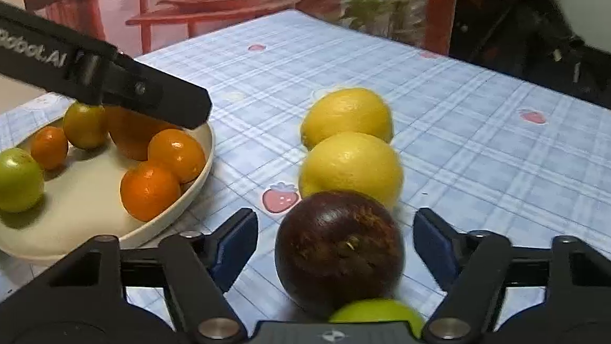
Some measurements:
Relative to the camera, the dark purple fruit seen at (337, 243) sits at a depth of one hundred twenty-seven millimetres.
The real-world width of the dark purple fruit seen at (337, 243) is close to forty-seven millimetres.
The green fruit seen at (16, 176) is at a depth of two hundred six millimetres.
